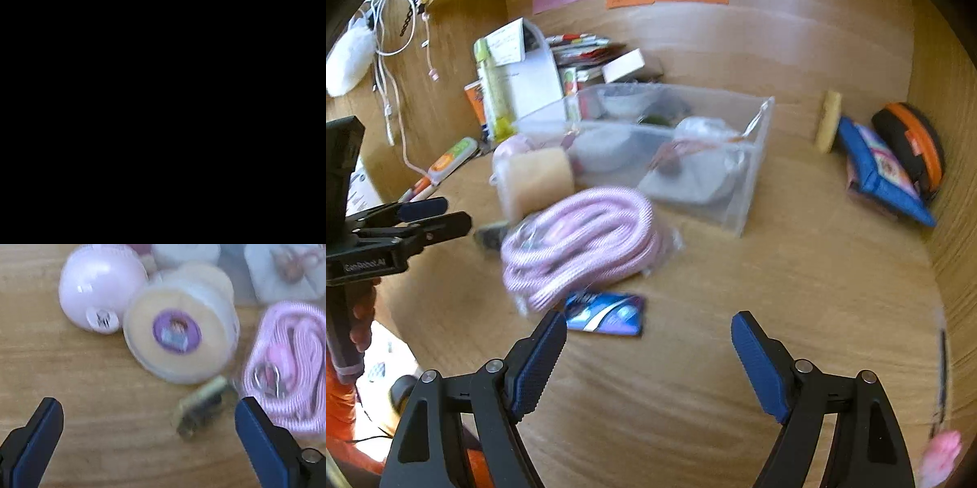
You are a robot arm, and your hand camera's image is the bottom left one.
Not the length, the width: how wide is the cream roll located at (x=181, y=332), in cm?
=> 6.6 cm
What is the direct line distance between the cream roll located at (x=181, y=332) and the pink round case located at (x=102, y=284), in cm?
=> 5.6 cm
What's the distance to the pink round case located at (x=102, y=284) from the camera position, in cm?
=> 16.1 cm
